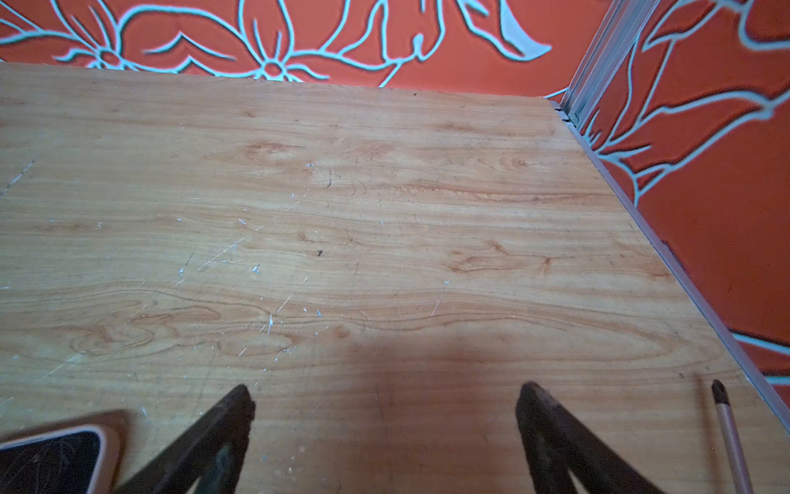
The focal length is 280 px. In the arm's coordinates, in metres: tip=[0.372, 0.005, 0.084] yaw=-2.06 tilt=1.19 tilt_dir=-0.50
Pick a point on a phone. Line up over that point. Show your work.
Phone: pixel (64, 460)
Spot straight below the gripper: (378, 434)
Gap right in the image ≈ -0.142 m
Gap up in the image ≈ -0.011 m
Image right, in the arm's axes = (cos(yaw), sin(yaw)) = (cos(-2.06), sin(-2.06)) = (-0.470, -0.883)
Image up, in the arm's axes = (-sin(yaw), cos(yaw)) = (0.883, -0.470)
Move = gap right × image right + gap up × image up = -0.142 × (-0.470, -0.883) + (-0.011) × (0.883, -0.470) = (0.057, 0.131) m
New position = tip + move = (0.372, 0.005) + (0.057, 0.131) = (0.429, 0.136) m
Length of the move = √(0.057² + 0.131²) = 0.143 m
Already lined up (within 0.02 m)? 0.143 ≥ 0.02, so no
